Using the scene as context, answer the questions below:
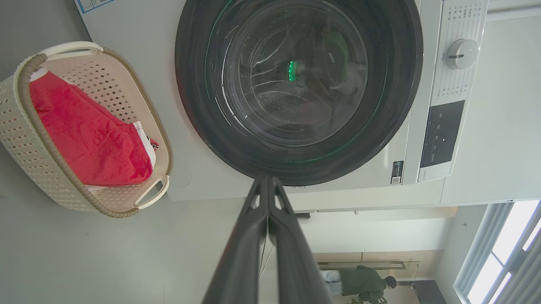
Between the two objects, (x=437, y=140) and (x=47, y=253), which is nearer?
(x=47, y=253)

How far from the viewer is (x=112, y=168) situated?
14.93 inches

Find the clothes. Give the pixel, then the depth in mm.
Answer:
(89, 134), 362 mm

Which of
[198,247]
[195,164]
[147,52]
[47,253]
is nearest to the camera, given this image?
[47,253]

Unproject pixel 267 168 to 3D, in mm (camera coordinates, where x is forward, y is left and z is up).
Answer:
(488, 8, -13)

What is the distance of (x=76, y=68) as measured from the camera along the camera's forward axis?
31.8 cm

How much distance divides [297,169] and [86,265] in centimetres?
48.7

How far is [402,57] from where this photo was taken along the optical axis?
34.9 centimetres

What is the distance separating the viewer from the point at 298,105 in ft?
1.577

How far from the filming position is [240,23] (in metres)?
0.397

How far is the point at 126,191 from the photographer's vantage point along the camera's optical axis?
17.00 inches

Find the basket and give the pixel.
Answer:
[25, 139]

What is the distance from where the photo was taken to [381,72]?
1.249 ft

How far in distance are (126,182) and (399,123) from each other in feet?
1.795

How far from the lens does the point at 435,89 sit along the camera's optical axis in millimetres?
386

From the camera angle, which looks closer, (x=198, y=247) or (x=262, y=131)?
(x=262, y=131)

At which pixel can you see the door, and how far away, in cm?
(295, 89), 47.1 cm

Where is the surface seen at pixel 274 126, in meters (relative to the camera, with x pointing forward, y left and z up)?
(0.500, -0.009, 0.089)

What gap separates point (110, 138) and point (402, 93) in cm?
54.9
